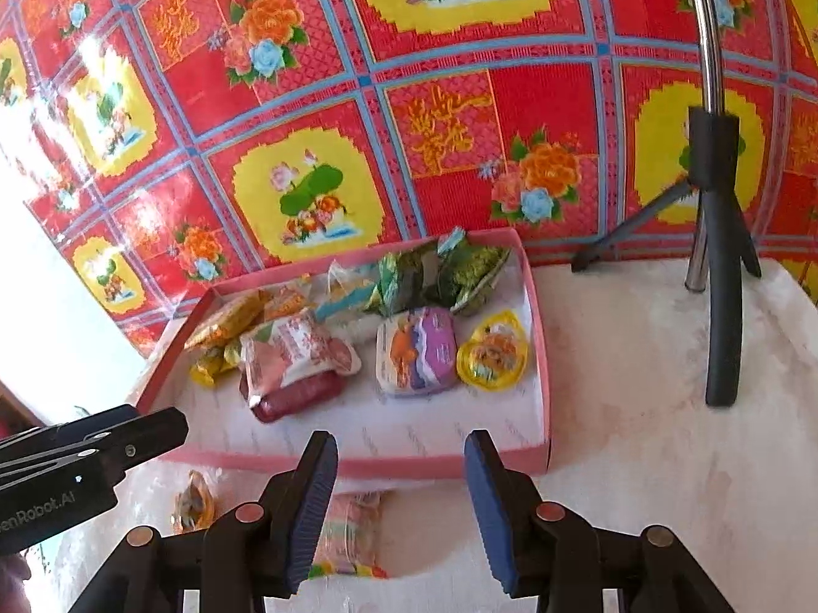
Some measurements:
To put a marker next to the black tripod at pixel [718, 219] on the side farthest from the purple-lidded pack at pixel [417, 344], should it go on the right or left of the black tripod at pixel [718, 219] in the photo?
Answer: right
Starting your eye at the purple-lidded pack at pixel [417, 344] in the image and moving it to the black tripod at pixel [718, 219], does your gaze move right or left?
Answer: right
